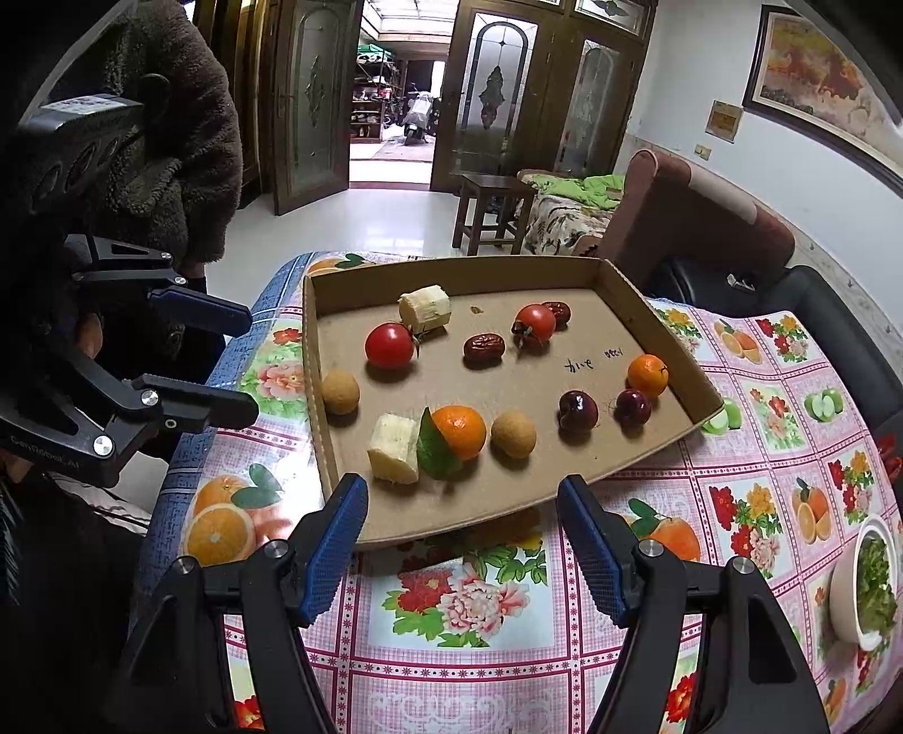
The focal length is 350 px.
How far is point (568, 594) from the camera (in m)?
0.16
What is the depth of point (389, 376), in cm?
23.8
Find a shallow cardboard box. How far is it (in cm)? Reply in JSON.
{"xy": [613, 324], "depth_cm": 31.9}
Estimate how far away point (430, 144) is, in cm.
372.3
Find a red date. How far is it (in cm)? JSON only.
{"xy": [484, 348], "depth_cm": 24.7}
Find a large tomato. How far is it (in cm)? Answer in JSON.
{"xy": [390, 343], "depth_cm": 22.3}
